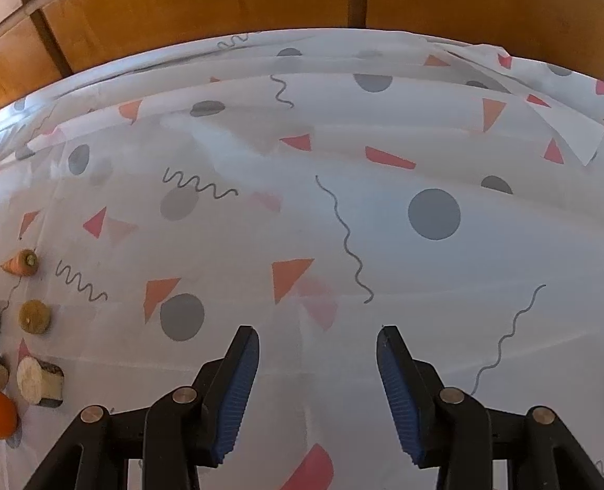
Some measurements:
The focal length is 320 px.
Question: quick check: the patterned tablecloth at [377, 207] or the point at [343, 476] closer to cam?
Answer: The point at [343, 476].

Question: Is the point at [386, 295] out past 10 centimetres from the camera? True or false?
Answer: True.

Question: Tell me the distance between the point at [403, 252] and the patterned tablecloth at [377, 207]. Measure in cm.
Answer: 3 centimetres.

